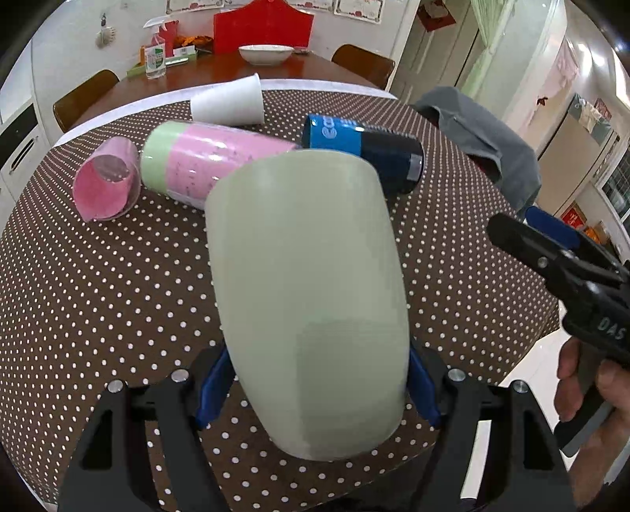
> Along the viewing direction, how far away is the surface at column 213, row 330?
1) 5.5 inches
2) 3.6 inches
1
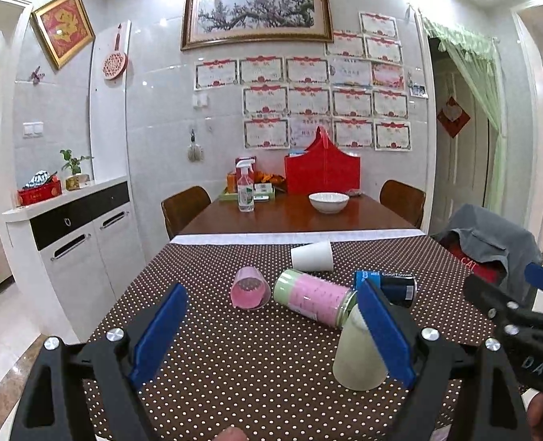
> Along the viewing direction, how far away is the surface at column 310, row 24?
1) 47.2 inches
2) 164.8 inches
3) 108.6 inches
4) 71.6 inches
1
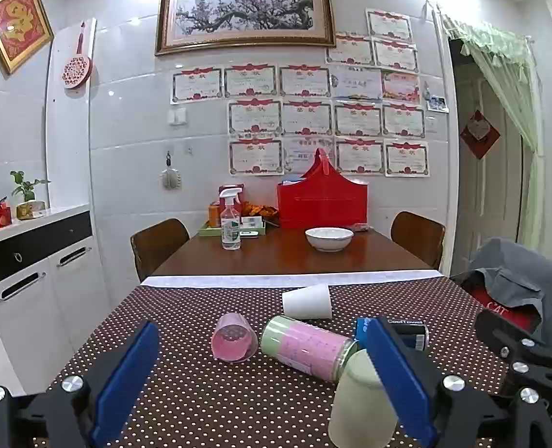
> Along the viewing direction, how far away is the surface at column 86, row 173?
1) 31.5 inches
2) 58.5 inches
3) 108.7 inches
2
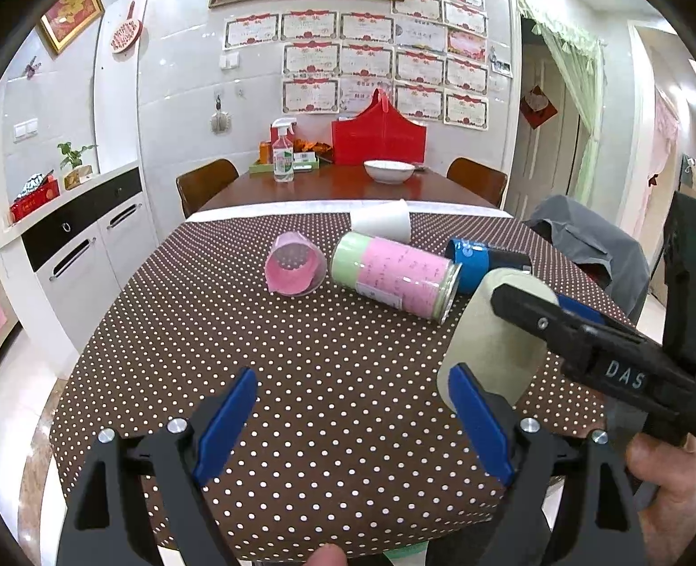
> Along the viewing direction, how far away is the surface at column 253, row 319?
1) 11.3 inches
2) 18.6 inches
1
